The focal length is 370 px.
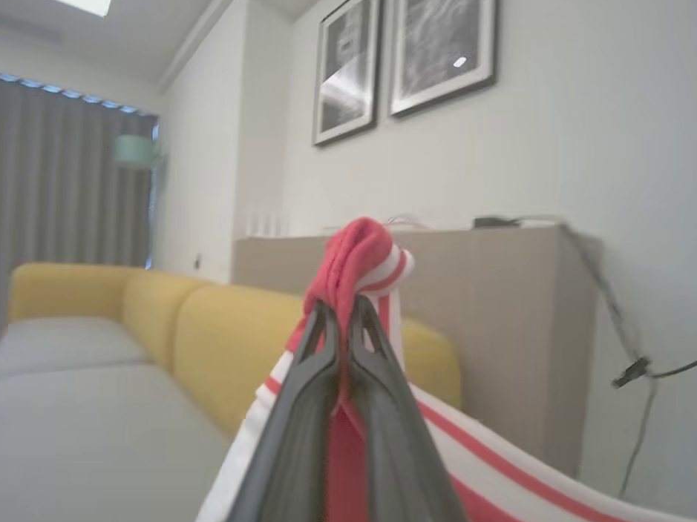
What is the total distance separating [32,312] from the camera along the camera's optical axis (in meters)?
2.023

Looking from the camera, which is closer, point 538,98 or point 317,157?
point 538,98

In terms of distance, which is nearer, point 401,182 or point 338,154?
point 401,182

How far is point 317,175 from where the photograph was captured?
66.39 inches

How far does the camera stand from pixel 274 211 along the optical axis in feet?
6.137

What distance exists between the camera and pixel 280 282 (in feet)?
4.738

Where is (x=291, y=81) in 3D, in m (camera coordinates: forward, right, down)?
(1.921, -0.311, -0.973)

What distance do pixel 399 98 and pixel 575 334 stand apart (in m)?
0.939

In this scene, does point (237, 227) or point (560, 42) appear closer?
point (560, 42)

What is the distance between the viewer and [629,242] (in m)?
0.806

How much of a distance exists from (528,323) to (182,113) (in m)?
2.718

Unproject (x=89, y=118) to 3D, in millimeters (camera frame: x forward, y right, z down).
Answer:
(2906, -2184, -1205)

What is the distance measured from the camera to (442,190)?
1.168m

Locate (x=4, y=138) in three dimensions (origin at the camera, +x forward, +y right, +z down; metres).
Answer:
(2.551, -2.607, -0.929)

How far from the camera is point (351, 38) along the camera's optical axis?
1.497 meters

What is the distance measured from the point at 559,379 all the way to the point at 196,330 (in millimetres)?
1076

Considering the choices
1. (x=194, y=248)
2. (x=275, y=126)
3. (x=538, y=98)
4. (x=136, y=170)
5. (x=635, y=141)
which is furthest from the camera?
(x=136, y=170)

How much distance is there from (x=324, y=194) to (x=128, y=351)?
1.094 metres

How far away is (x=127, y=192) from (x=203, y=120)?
138.4 cm

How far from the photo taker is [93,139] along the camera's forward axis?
292.9cm

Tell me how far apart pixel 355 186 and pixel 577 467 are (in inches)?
44.22

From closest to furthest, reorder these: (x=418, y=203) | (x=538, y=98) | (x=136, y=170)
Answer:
(x=538, y=98) < (x=418, y=203) < (x=136, y=170)

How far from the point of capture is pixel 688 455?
720mm
